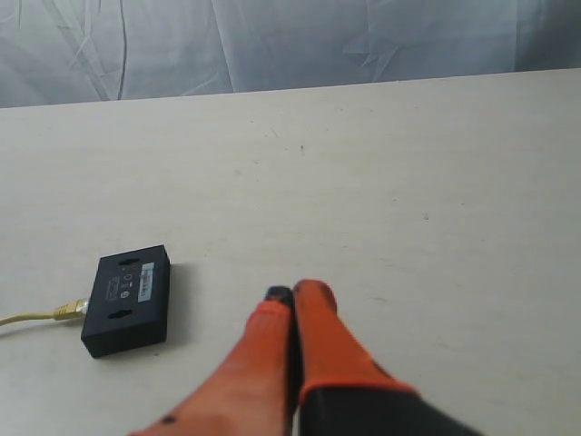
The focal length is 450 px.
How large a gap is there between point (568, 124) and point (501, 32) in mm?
253

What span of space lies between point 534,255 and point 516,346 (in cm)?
9.1

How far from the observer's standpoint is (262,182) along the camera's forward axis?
1.599 feet

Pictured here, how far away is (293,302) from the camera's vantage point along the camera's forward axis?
0.105 meters

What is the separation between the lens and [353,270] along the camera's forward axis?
14.38 inches

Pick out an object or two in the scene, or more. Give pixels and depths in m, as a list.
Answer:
- box [128, 296]: 0.338 m

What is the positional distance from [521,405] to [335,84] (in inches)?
24.33

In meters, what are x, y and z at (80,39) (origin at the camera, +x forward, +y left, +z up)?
(0.820, 0.379, 0.289)

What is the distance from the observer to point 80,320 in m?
0.358

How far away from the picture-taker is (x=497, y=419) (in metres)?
0.259

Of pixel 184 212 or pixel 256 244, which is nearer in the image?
pixel 256 244

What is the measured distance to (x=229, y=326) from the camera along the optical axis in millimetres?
335

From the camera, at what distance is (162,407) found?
0.950ft

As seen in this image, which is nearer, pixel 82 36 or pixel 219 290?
pixel 219 290

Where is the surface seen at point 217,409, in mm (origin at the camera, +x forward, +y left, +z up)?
(65, 10, -30)

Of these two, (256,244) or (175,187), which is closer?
(256,244)

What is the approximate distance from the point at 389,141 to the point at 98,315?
356 millimetres

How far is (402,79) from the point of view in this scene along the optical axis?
76.3cm
